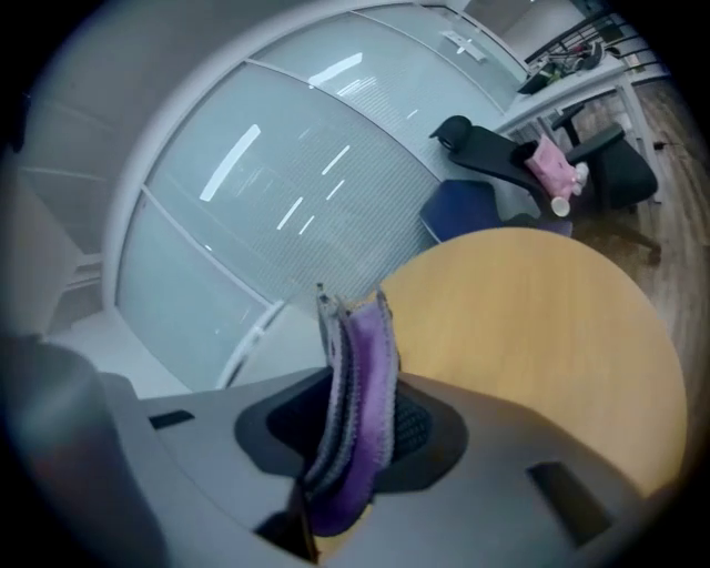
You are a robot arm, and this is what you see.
Input: Find the depth of the surface at (240, 216). Use inches. Return JSON.
Output: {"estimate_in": 27.5}
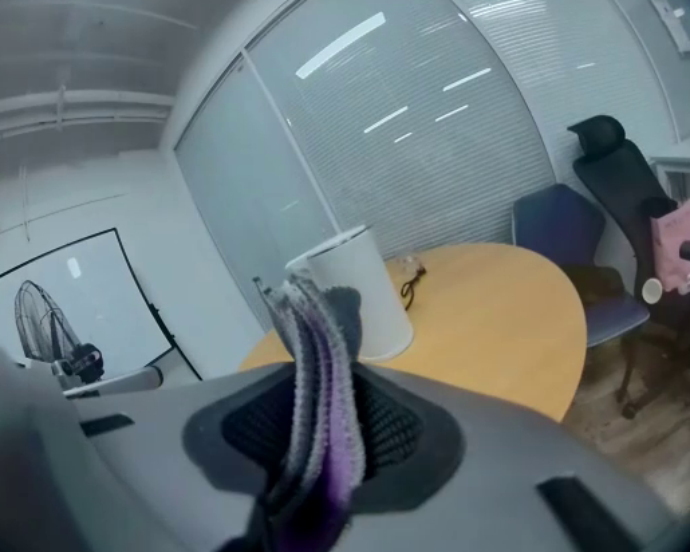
Input: Find the depth of the surface at (219, 271). Use inches. Return JSON.
Output: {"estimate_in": 58.2}
